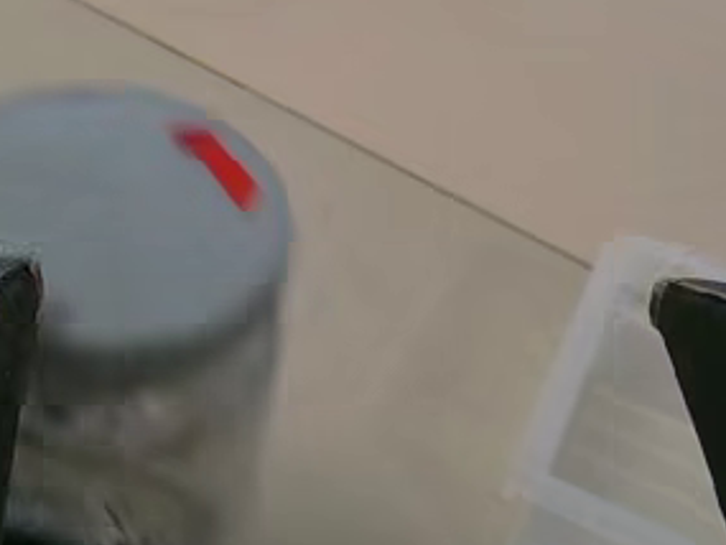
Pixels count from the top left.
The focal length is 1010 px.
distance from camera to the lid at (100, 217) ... 12 centimetres.
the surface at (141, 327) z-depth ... 11 centimetres.
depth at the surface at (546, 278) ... 34 centimetres.
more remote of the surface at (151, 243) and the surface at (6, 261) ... The surface at (151, 243).
